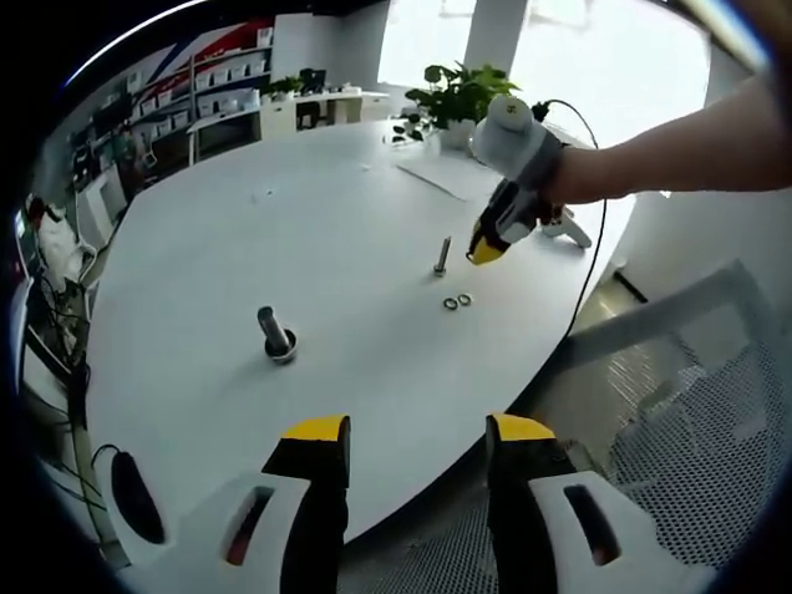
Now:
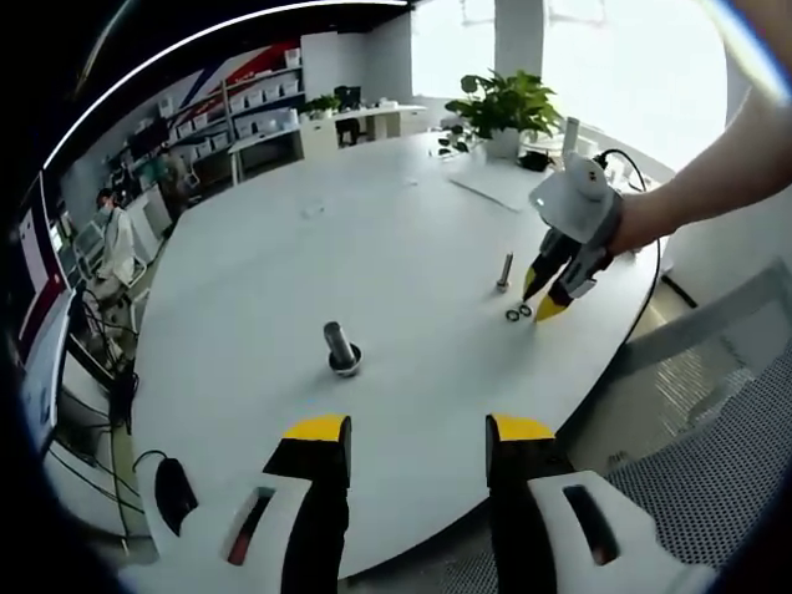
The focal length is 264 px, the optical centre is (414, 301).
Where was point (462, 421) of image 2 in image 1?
[397, 407]
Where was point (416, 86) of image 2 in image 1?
[382, 73]
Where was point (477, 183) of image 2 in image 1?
[429, 172]
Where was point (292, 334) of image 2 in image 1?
[232, 318]
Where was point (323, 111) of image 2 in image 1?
[285, 93]
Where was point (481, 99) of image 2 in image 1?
[443, 89]
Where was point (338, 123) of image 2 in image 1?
[298, 106]
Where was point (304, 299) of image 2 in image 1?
[245, 283]
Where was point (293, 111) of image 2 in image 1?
[255, 91]
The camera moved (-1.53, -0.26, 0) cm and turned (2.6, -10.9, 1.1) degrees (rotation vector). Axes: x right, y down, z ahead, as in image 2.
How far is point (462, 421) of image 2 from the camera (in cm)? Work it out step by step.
Same point in image 1: (397, 407)
Lens distortion: too large to triangulate
Depth by eye ≈ 23.5 cm
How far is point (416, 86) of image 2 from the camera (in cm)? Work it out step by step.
Same point in image 1: (382, 73)
Lens distortion: too large to triangulate
Depth by eye ≈ 320.7 cm
